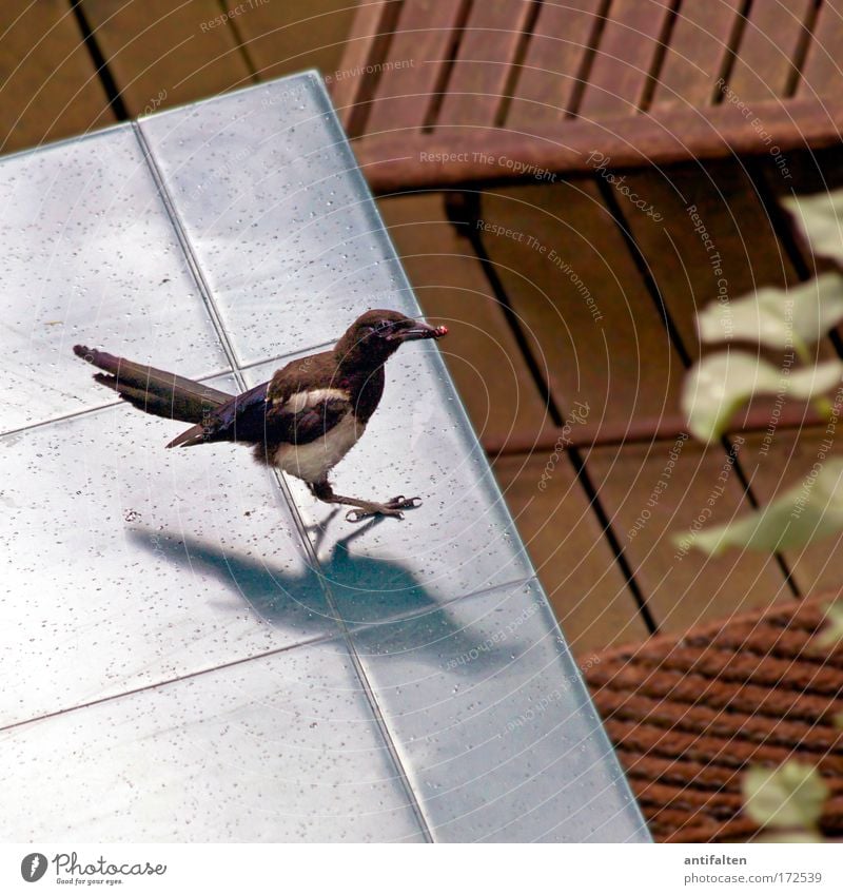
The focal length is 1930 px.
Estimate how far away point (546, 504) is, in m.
2.516
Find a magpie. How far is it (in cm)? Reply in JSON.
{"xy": [285, 405], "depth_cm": 169.9}
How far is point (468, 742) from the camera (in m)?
1.633
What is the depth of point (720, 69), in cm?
244.0
